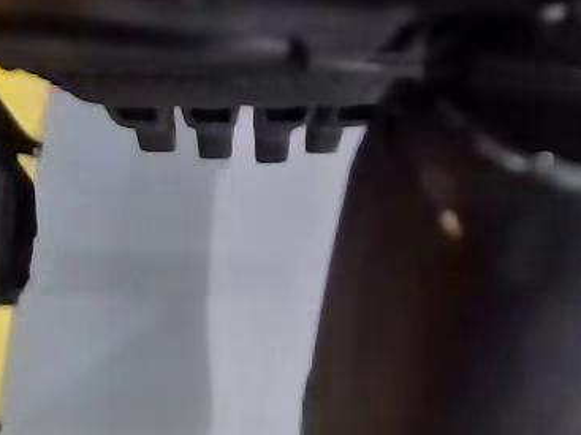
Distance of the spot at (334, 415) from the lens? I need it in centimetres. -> It's roughly 6.7 cm from the lens.
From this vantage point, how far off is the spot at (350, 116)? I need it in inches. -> About 4.5 in from the camera.
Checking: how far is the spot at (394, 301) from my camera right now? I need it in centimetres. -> It's about 5.6 cm away.
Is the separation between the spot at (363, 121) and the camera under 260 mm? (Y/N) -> Y
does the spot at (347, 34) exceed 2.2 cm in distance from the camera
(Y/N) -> Y
